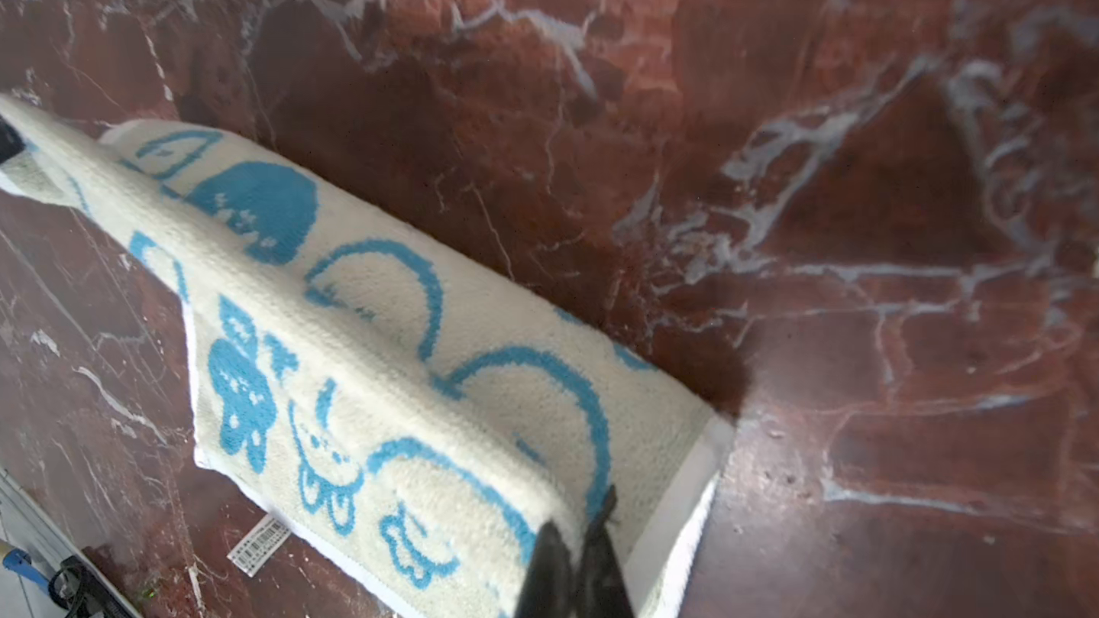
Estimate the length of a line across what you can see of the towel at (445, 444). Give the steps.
Real span ~ 27.6 cm
Opposite edges: (9, 162), (681, 597)
Apparent span = sqrt((681 - 9)**2 + (597 - 162)**2) = 801 px
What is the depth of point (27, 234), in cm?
36.2
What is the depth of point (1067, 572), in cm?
11.3
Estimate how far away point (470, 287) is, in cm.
14.6
